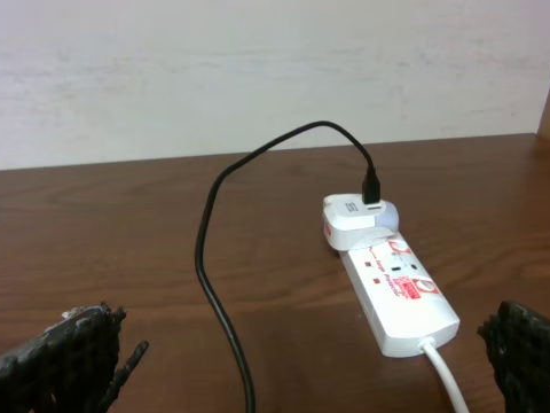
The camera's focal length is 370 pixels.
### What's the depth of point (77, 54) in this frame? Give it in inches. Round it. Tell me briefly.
It's roughly 21 inches from the lens.

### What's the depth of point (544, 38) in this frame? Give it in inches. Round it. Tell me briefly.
It's roughly 23 inches from the lens.

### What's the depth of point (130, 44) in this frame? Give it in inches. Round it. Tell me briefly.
It's roughly 21 inches from the lens.

